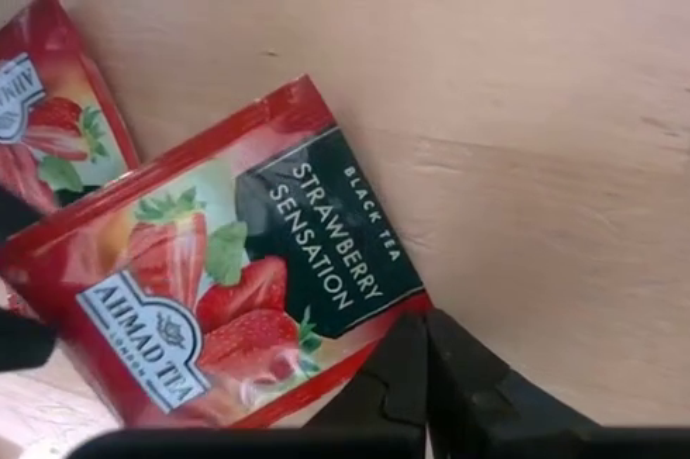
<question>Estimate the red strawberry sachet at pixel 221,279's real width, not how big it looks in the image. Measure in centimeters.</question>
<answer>approx. 7.2 centimetres</answer>
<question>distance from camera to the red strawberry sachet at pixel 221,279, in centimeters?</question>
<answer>approx. 9.6 centimetres</answer>
